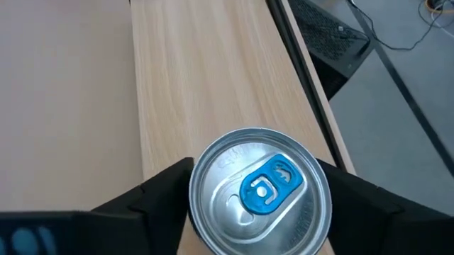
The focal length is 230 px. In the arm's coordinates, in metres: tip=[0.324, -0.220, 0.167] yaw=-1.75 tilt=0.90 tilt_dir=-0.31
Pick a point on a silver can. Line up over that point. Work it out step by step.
Silver can: at (260, 197)
Going straight down, the gripper lands at: (253, 167)
Error right in the picture ~ -0.003 m
Error up in the picture ~ -0.019 m
Picture right, in the arm's axes = (cos(yaw), sin(yaw)) = (cos(-1.75), sin(-1.75)) = (-0.178, -0.984)
Picture up, in the arm's axes = (-sin(yaw), cos(yaw)) = (0.984, -0.178)
Move = error right * picture right + error up * picture up = -0.003 * (-0.178, -0.984) + (-0.019) * (0.984, -0.178) = (-0.018, 0.006) m
Target = tip + move = (0.324, -0.220) + (-0.018, 0.006) = (0.306, -0.214) m
Distance to move = sqrt((-0.018)**2 + 0.006**2) = 0.019 m
Lined up before moving (within 0.02 m)? 0.019 < 0.02, so yes
